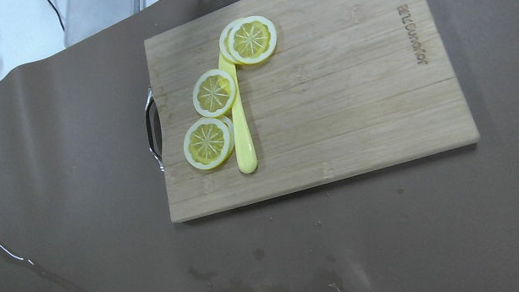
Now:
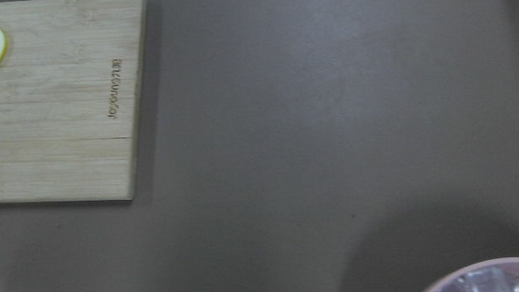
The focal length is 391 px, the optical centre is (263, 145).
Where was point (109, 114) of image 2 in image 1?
[419, 61]
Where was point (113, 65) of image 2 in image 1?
[400, 12]
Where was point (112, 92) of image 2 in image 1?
[411, 39]
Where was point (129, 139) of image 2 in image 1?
[453, 78]
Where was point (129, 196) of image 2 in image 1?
[478, 138]
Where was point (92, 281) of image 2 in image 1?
[466, 237]
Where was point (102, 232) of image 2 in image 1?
[454, 184]
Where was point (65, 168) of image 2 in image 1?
[392, 127]
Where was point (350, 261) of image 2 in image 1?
out of view
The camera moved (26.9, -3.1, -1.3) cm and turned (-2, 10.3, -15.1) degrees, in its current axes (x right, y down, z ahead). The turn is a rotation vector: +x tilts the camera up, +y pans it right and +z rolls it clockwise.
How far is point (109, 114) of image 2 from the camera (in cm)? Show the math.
In image 1: (419, 61)
Lens distortion: small
Corrected for the turn = (419, 61) rotated by (2, -10.3, 15.1) degrees = (361, 84)
Parallax in x = 361 − 109 = 252 px
Pixels from centre = 361 − 263 = 98 px
Depth = (focal length × move right − pixels from centre × move ahead) / parallax = (391 × 26.9 − 98 × (-1.3)) / 252 = (10517.9 − (-127.4)) / 252 = 10645.3 / 252 = 42.2 cm
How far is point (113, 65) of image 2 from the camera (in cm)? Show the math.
In image 1: (400, 12)
Lens distortion: small
Corrected for the turn = (400, 12) rotated by (2, -10.3, 15.1) degrees = (357, 34)
Parallax in x = 357 − 113 = 244 px
Pixels from centre = 357 − 263 = 94 px
Depth = (focal length × move right − pixels from centre × move ahead) / parallax = (391 × 26.9 − 94 × (-1.3)) / 244 = (10517.9 − (-122.2)) / 244 = 10640.1 / 244 = 43.6 cm
